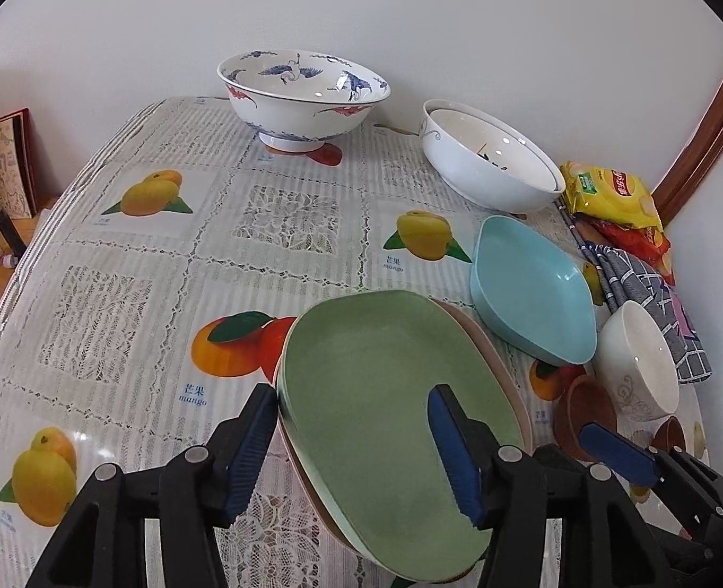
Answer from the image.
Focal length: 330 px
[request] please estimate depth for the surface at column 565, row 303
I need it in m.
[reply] 0.290 m
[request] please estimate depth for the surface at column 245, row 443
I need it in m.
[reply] 0.081 m
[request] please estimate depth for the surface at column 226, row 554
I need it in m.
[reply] 0.116 m
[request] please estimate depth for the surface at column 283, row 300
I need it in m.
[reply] 0.214 m
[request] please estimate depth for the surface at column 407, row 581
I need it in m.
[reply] 0.128 m
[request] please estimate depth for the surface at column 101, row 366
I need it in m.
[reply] 0.149 m
